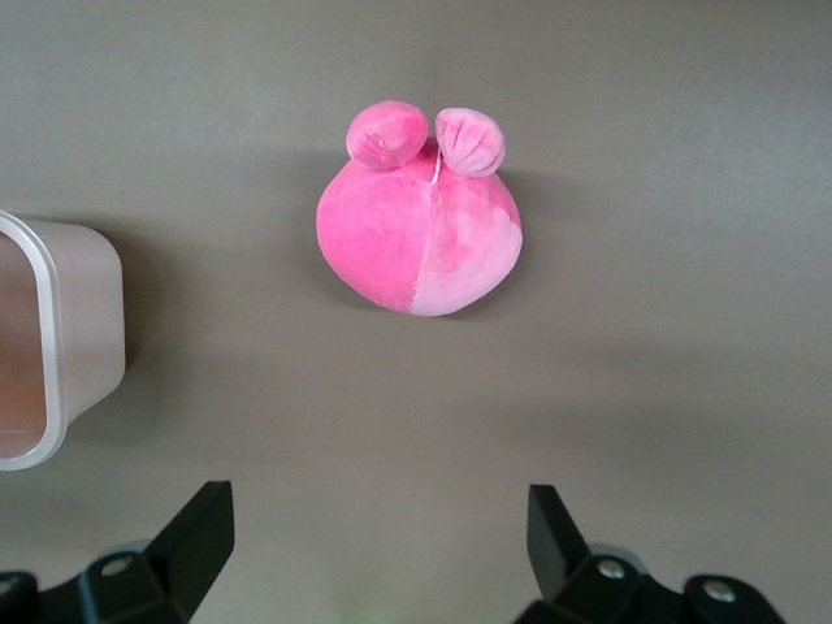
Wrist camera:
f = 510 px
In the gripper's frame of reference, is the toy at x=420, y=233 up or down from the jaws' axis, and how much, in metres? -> Up: 0.095 m.
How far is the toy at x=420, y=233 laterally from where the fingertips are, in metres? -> Right: 0.014 m.
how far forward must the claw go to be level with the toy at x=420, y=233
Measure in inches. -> Approx. 9.5 in.
